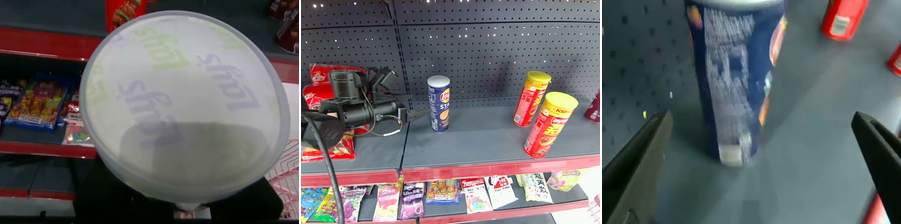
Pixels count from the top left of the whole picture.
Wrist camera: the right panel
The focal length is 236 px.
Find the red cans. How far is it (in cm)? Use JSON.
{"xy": [843, 14], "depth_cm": 41.2}
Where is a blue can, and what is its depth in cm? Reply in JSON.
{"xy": [731, 82], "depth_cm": 18.1}
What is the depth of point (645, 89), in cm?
29.5
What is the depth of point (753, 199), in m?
0.28
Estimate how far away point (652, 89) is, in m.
0.30
